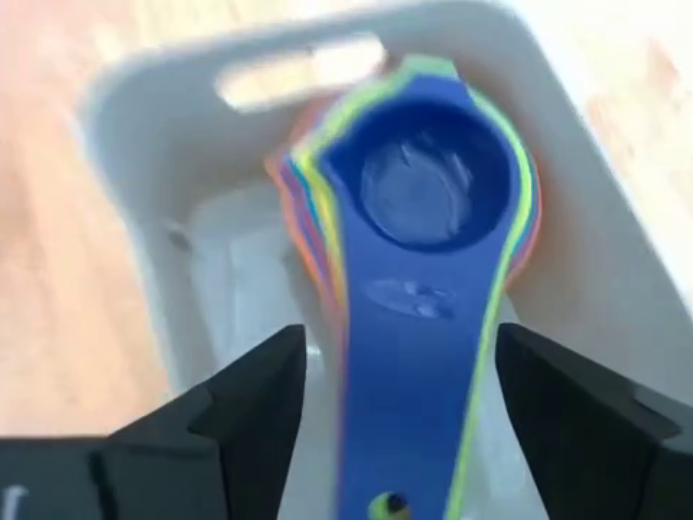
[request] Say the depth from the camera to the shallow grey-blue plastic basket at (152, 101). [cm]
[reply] Its depth is about 13.2 centimetres.
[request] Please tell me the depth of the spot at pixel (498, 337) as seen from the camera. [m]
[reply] The camera is 0.104 metres from the spot at pixel (498, 337).
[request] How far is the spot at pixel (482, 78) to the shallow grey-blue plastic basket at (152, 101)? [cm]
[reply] Close to 10.3 centimetres.
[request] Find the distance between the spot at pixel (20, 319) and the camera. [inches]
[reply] 6.9 inches, roughly.
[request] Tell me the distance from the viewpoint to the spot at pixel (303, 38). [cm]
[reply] That's 13.8 centimetres.
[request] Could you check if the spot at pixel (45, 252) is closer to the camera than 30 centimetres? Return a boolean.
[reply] True
